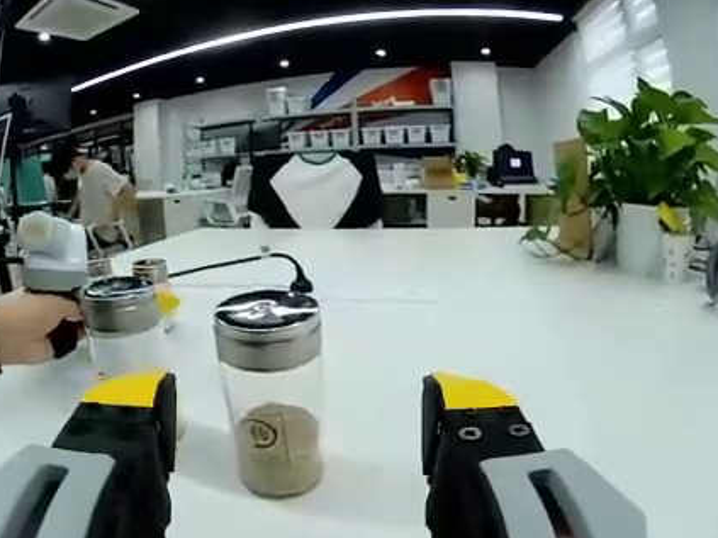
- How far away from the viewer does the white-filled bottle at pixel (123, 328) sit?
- 17.7 centimeters
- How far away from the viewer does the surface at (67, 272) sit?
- 24.6 centimeters
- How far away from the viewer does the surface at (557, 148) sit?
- 76.3 centimeters
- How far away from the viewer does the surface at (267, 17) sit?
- 329.6 centimeters
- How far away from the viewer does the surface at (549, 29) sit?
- 343.7 centimeters
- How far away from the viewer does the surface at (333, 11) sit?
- 331.3 centimeters
